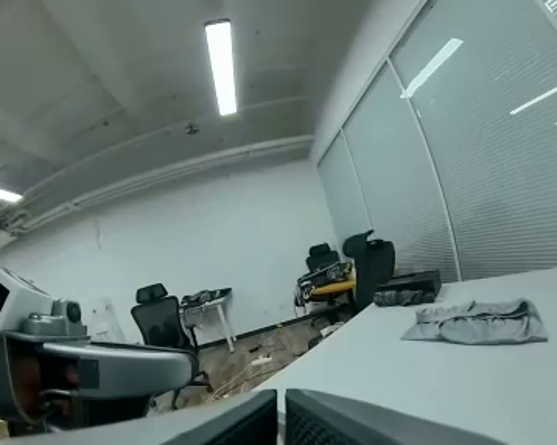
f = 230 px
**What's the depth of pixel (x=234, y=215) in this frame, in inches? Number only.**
140.1

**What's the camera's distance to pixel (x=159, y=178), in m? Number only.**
3.313

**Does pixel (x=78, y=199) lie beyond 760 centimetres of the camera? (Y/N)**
N.

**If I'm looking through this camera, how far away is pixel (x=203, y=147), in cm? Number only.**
363.5

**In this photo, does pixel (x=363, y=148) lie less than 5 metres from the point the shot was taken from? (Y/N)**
Y.

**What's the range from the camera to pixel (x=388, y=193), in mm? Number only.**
2082

